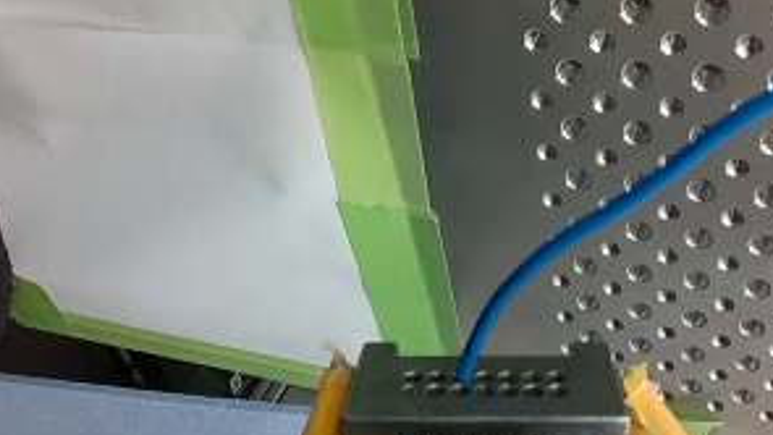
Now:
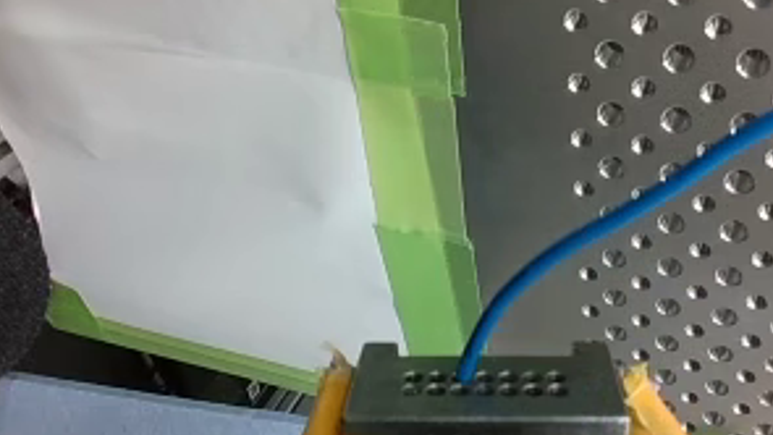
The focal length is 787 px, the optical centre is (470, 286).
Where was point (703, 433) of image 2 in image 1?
[680, 402]
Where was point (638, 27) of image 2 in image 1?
out of view
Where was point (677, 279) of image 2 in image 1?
[647, 243]
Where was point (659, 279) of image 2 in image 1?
[628, 244]
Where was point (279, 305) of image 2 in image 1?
[246, 291]
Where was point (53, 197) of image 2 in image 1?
[10, 190]
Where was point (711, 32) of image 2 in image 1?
out of view
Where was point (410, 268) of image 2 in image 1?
[375, 246]
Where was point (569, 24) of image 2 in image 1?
out of view
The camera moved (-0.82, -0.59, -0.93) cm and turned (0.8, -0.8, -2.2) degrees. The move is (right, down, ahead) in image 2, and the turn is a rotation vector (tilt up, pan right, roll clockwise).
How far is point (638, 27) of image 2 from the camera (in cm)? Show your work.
Match in image 1: out of view, so can't triangulate
Depth by eye ~ 22.7 cm
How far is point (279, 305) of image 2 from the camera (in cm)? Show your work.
Match in image 1: (246, 291)
Lens distortion: small
Corrected for the turn = (246, 291) rotated by (-0.8, 0.8, 2.2) degrees = (258, 294)
Shift in x = 258 - 279 = -21 px
Pixels from centre = 258 - 470 = -212 px
Depth = (focal length * move right - pixels from centre * move ahead) / shift = (787 * (-0.82) - (-212) * (-0.93)) / (-21) = (-645.34 - 197.16) / (-21) = -842.5 / (-21) = 40.1 cm
